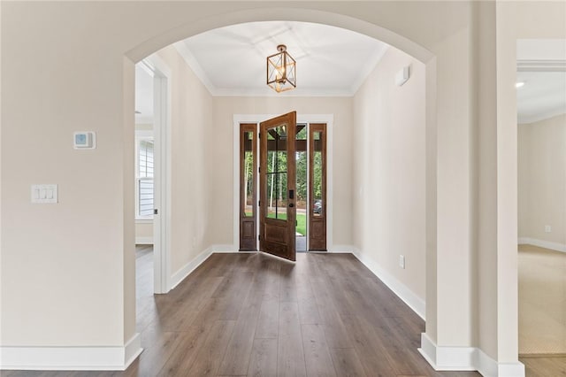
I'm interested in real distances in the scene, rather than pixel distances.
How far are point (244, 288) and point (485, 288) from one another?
226 centimetres

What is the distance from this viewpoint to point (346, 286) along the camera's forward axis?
10.9 feet

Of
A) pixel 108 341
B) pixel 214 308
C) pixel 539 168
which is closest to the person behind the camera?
pixel 108 341

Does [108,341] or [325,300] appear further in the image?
[325,300]

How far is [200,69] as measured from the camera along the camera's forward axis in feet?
13.6

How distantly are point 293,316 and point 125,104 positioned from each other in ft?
6.88

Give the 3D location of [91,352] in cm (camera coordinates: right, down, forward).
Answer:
(-121, 103, 182)

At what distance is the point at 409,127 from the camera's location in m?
2.84

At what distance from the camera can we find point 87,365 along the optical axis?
181cm

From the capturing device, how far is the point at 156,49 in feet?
6.52

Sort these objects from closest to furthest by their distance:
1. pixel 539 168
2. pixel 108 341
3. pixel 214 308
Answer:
pixel 108 341 → pixel 214 308 → pixel 539 168

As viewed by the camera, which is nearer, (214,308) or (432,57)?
(432,57)

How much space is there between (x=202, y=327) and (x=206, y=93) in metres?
3.63

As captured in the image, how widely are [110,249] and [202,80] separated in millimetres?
3289

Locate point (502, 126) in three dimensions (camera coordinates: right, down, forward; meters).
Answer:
(1.30, -0.36, 1.71)

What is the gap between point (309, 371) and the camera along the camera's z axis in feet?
5.78

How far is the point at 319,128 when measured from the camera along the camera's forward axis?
5.17 metres

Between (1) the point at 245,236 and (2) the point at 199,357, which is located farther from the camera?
(1) the point at 245,236

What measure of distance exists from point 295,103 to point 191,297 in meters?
3.56

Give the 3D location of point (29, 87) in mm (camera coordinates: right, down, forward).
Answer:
(-1643, -657, 1867)

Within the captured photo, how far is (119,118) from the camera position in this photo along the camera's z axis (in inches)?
72.2

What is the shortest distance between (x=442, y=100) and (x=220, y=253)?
4128 mm

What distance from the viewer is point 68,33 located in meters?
1.85
